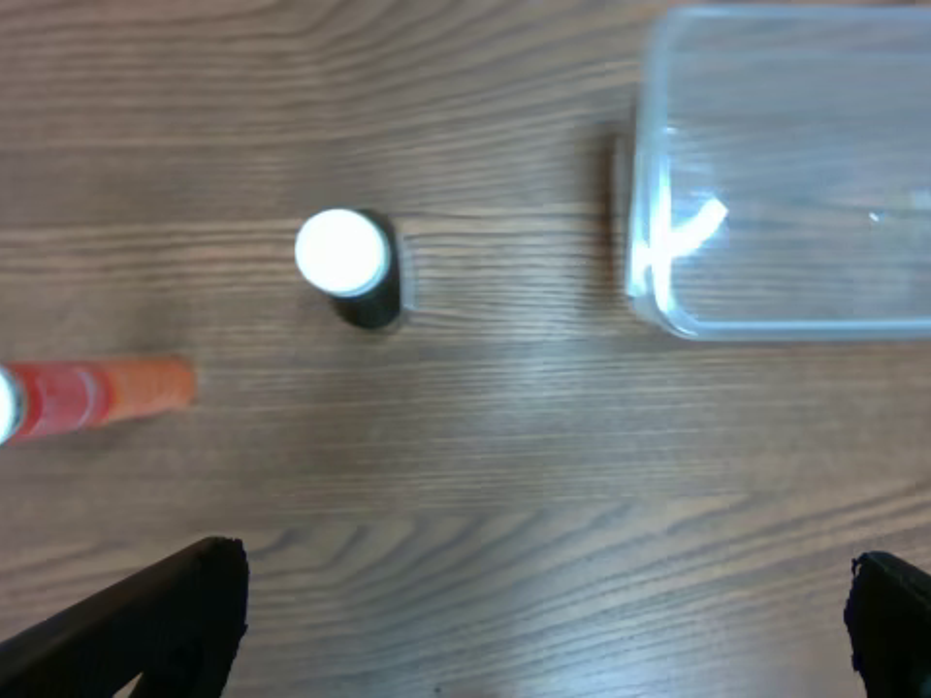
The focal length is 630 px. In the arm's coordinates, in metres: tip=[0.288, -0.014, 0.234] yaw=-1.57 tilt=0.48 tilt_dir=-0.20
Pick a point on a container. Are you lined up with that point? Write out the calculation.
Container: pixel (898, 183)
Where the gripper would land: (497, 419)
Error right in the picture ≈ 0.228 m
Error up in the picture ≈ 0.136 m
Picture right, in the arm's axes = (cos(yaw), sin(yaw)) = (cos(-1.57), sin(-1.57)) = (0.001, -1.000)
Picture up, in the arm's axes = (-sin(yaw), cos(yaw)) = (1.000, 0.001)
Move = error right × picture right + error up × picture up = 0.228 × (0.001, -1.000) + 0.136 × (1.000, 0.001) = (0.136, -0.228) m
New position = tip + move = (0.288, -0.014) + (0.136, -0.228) = (0.424, -0.242) m
Distance to move = √(0.136² + (-0.228)²) = 0.265 m
Lined up (within 0.02 m)? 0.265 ≥ 0.02, so no
